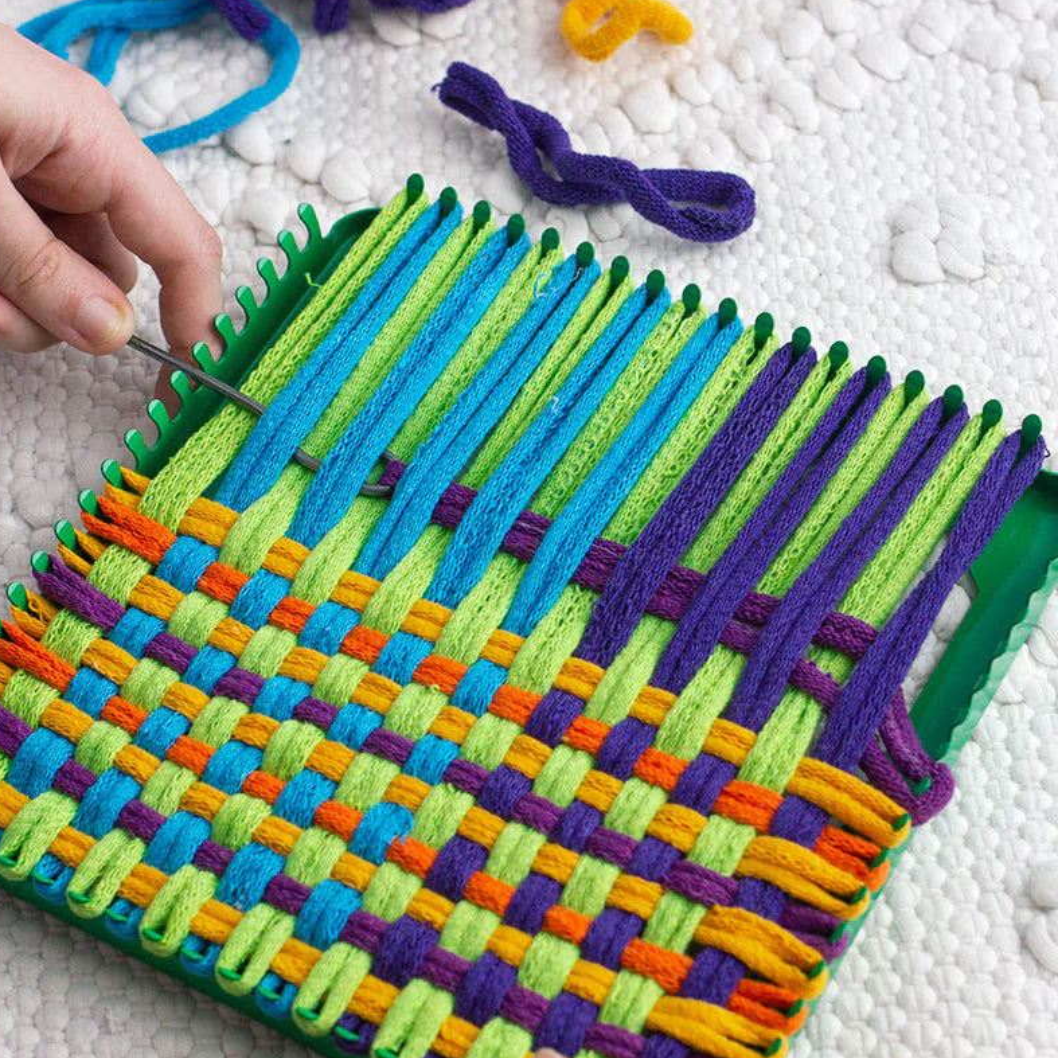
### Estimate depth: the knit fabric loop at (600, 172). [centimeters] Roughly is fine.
It's 55 cm away.

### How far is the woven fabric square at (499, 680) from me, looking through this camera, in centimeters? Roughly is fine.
It's roughly 48 cm from the lens.

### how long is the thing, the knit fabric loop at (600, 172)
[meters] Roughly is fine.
Maybe 0.08 m.

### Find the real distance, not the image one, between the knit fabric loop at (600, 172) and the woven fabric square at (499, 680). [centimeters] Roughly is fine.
14 cm or so.

